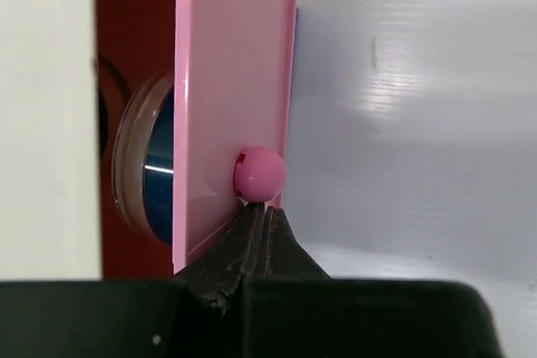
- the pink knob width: 0.02 m
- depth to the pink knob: 0.13 m
